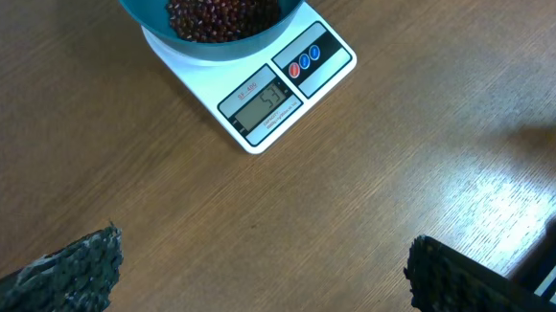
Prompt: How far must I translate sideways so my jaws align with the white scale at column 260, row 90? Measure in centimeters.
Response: Left 1.0 cm

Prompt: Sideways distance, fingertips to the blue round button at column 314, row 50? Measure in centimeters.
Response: Right 4.7 cm

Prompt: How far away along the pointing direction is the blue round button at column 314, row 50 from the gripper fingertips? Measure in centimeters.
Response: Roughly 26.1 cm

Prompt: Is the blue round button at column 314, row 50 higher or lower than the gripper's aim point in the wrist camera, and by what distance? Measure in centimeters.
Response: Up 1.4 cm

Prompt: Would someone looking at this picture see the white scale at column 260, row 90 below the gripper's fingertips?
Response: No

